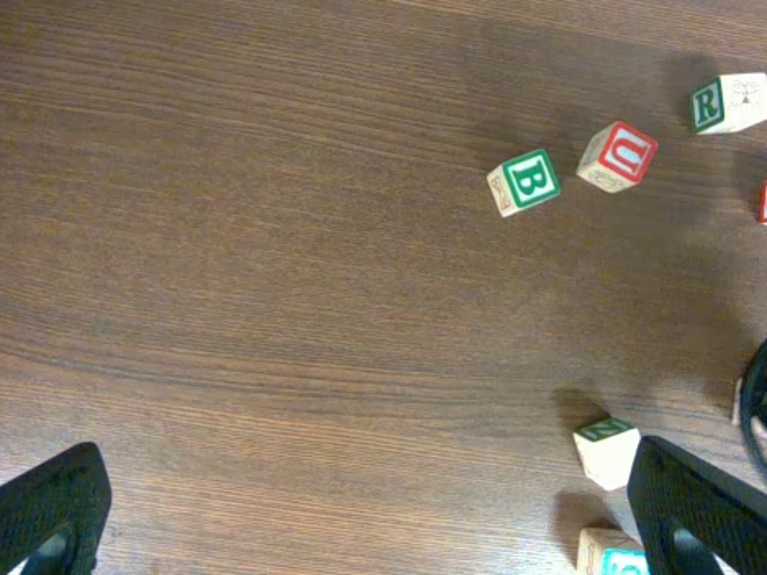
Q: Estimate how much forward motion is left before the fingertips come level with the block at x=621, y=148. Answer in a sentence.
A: The block at x=621, y=148 is 10.0 inches ahead.
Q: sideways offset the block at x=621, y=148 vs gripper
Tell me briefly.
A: Should be 6.0 inches right.
